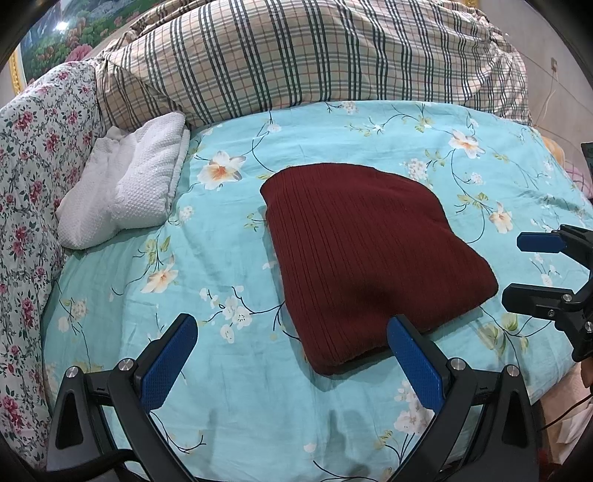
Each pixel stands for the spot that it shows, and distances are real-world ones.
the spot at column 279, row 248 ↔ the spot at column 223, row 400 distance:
17.7 cm
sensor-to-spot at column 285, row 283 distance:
22.7 cm
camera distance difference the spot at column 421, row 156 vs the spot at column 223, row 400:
21.5 cm
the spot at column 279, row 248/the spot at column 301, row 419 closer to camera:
the spot at column 301, row 419
